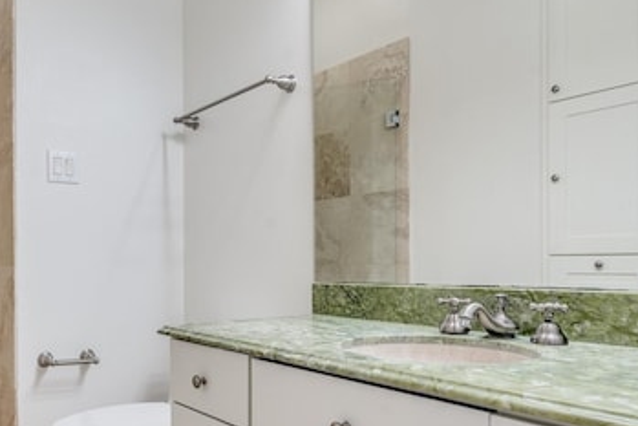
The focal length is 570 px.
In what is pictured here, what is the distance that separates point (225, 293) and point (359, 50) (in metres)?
0.97

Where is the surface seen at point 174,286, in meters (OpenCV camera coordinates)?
(-0.59, 0.30, 2.26)

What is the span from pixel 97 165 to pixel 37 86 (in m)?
0.35

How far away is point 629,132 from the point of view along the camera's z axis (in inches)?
46.2

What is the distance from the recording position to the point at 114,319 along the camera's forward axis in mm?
2062

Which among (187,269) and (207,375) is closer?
(207,375)

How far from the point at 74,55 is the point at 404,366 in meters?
1.76

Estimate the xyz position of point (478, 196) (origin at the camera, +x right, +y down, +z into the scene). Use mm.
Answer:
(349, -33, 1386)

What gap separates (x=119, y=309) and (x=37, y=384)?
403 millimetres

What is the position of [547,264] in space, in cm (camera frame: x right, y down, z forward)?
(45, 11, 126)

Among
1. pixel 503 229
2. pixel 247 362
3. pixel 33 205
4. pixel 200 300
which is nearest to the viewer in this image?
pixel 247 362

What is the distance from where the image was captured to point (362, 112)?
1.65 meters

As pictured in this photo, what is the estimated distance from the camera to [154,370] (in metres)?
2.17

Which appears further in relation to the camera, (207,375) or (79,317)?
(79,317)

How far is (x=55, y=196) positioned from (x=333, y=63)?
1.06 metres

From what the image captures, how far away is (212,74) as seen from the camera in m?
2.19

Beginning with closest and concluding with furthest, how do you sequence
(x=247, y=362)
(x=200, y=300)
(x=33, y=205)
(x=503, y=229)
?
(x=247, y=362) < (x=503, y=229) < (x=33, y=205) < (x=200, y=300)

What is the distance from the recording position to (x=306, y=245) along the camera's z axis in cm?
179

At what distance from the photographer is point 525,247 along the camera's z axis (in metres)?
1.30

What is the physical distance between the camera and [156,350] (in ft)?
7.15

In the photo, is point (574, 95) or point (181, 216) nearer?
point (574, 95)

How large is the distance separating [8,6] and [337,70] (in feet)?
4.04

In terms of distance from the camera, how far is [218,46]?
2.17 metres
